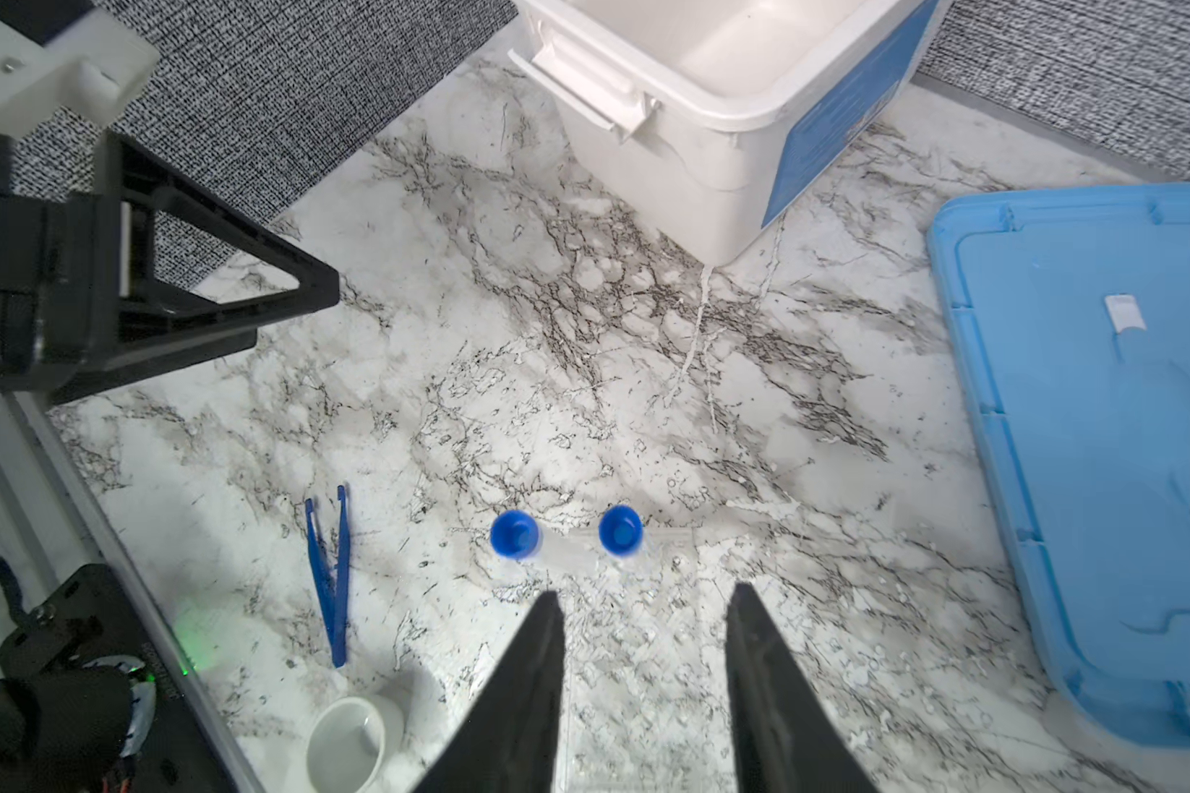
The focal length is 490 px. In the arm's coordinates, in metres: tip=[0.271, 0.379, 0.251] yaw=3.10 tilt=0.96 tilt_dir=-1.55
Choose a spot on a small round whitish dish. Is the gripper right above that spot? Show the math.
Small round whitish dish: at (350, 741)
Where the gripper would land: (667, 618)
Offset right in the image ≈ -0.180 m
Offset up in the image ≈ -0.057 m
Image right, in the arm's axes = (cos(yaw), sin(yaw)) = (cos(3.10), sin(3.10)) = (-0.999, 0.042)
Image up, in the arm's axes = (-sin(yaw), cos(yaw)) = (-0.042, -0.999)
Move = offset right × image right + offset up × image up = -0.180 × (-0.999, 0.042) + (-0.057) × (-0.042, -0.999) = (0.182, 0.049) m
New position = tip + move = (0.271, 0.379) + (0.182, 0.049) = (0.453, 0.428) m
Length of the move = √(0.182² + 0.049²) = 0.188 m
Lined up (within 0.02 m)? 0.188 ≥ 0.02, so no
